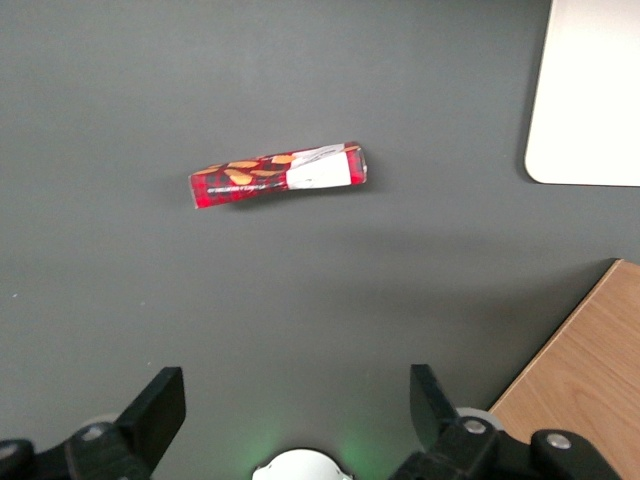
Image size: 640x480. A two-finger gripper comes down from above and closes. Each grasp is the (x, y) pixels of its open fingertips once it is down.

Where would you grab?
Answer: [[271, 153], [287, 205]]

